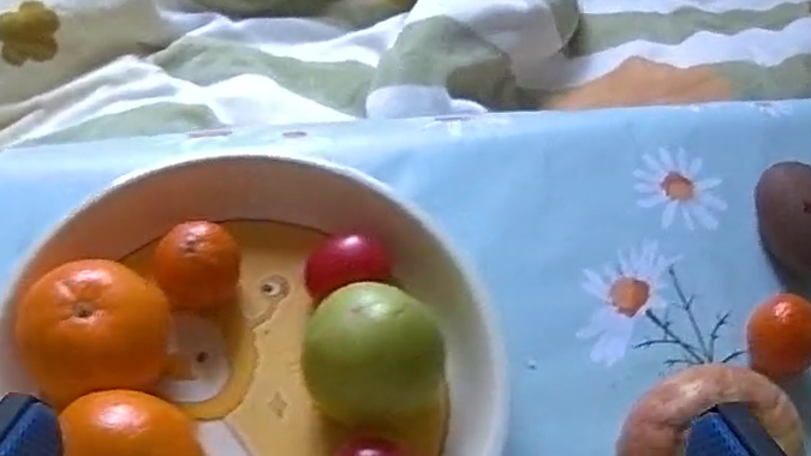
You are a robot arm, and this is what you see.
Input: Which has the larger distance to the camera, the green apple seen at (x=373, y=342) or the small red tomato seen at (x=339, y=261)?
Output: the small red tomato
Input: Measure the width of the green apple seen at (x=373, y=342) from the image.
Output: 0.049 m
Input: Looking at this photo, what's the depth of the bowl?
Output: 0.322 m
